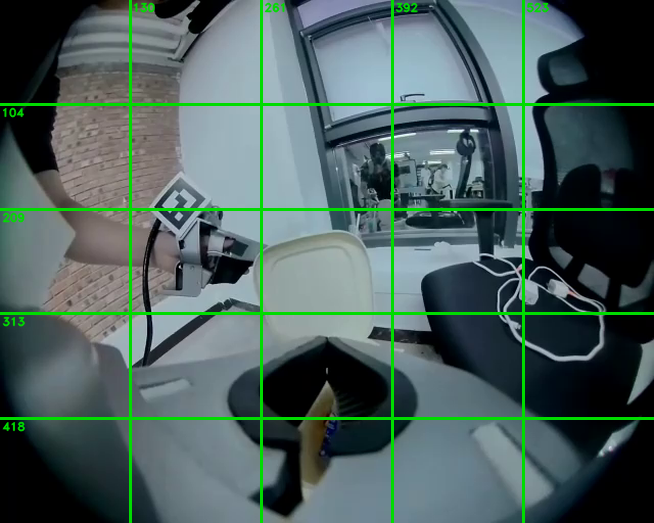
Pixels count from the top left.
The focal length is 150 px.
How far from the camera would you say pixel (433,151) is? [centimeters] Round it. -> Looks like 59 centimeters.
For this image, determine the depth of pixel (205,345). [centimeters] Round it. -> About 81 centimeters from the camera.
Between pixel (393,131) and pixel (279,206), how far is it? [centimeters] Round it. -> Approximately 68 centimeters.
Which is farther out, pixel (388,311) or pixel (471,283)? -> pixel (388,311)
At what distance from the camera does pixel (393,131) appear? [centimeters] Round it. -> 60 centimeters or so.
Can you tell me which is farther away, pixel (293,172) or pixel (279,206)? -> I think pixel (279,206).
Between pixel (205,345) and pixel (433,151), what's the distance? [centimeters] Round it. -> ~180 centimeters
